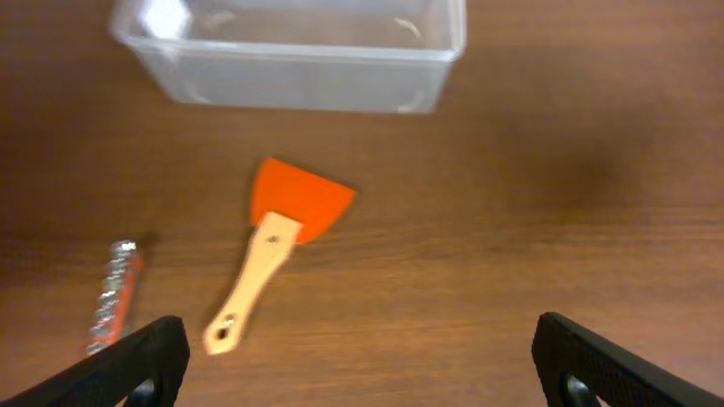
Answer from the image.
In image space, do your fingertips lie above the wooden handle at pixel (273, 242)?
no
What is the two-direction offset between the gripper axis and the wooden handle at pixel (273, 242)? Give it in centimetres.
left 8.1 centimetres, then down 10.5 centimetres
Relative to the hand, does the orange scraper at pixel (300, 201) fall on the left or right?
left
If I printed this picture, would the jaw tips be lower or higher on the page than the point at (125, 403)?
higher
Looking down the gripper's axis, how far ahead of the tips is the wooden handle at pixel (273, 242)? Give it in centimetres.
21.2 centimetres
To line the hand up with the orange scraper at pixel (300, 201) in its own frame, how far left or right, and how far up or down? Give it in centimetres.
left 6.0 centimetres, then down 8.0 centimetres
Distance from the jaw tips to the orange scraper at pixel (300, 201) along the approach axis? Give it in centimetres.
24.6 centimetres
